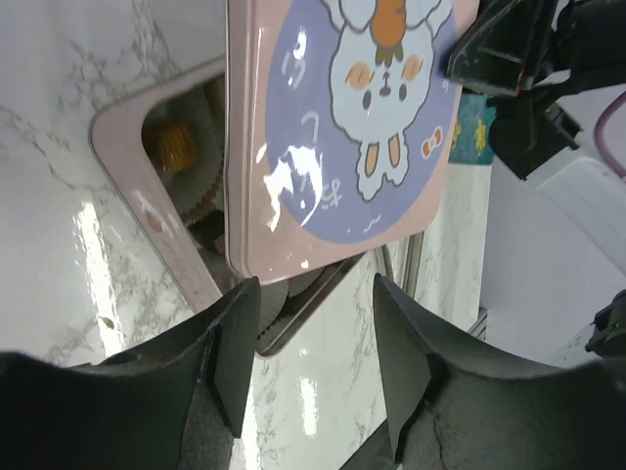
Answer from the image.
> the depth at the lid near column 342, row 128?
roughly 20.4 centimeters
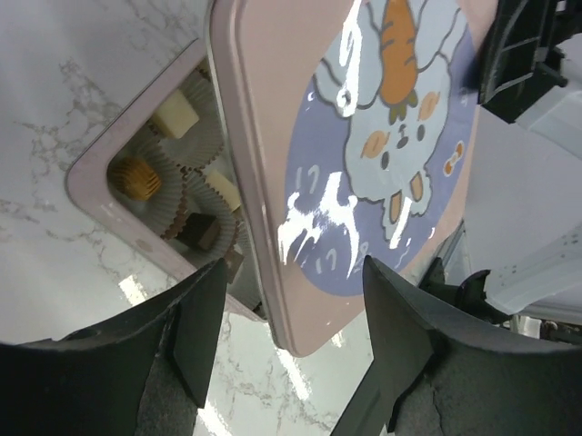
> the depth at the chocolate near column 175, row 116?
roughly 25.7 centimeters
